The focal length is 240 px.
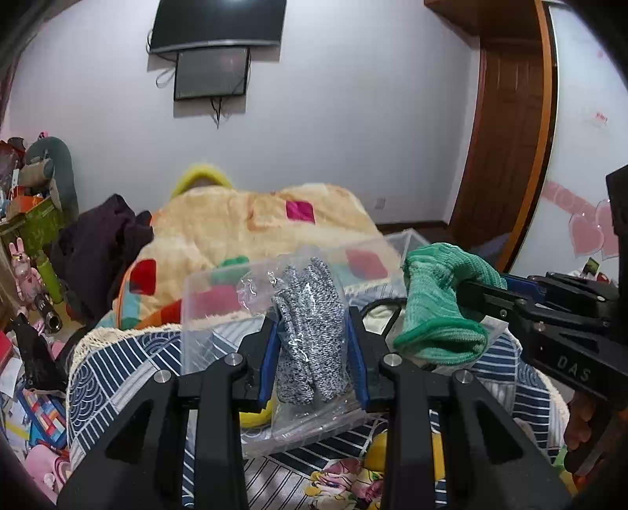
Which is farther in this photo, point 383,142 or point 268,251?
point 383,142

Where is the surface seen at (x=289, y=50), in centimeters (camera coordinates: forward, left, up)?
(101.9, 14.1, 117.3)

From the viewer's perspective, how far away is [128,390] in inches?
6.29

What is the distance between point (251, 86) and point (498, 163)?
193.4 centimetres

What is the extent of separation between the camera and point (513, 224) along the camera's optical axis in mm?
1428

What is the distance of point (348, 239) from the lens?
2.141 ft

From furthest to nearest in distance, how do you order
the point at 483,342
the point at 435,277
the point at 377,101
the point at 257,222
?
1. the point at 377,101
2. the point at 257,222
3. the point at 435,277
4. the point at 483,342

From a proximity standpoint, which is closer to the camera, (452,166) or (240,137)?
(240,137)

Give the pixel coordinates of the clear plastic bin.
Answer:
(220, 298)

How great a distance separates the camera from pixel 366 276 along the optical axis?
0.978 feet

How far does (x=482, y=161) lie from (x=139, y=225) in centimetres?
235.0

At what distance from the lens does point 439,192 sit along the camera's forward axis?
78.96 inches

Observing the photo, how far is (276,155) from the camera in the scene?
1.37 m

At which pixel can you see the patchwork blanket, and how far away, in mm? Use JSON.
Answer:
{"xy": [243, 224], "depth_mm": 616}

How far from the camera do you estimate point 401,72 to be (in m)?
1.28

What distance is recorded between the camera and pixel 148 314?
1.338 feet

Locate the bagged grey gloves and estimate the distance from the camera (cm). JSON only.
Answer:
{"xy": [310, 337], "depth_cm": 10.9}

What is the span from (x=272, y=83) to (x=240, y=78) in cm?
20.6

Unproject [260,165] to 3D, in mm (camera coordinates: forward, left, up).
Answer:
(1367, 323, 532)

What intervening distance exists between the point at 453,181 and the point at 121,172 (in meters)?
2.69
